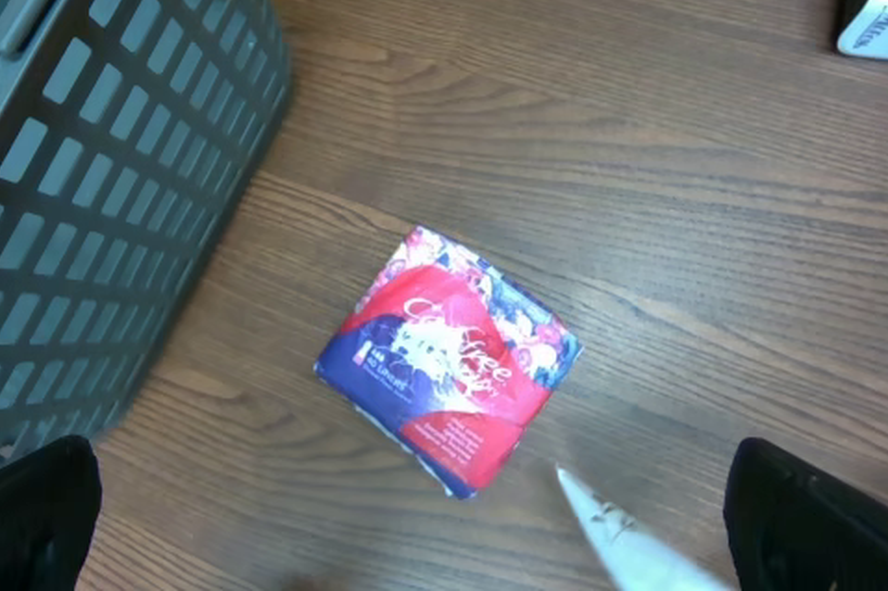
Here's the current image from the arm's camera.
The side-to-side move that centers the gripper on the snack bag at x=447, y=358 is 2.8cm right.
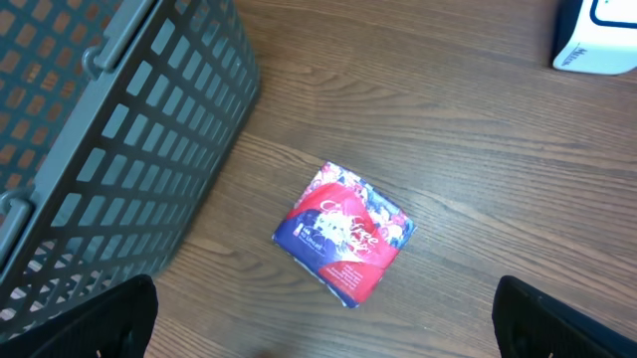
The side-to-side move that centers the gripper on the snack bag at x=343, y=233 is 2.8cm right.
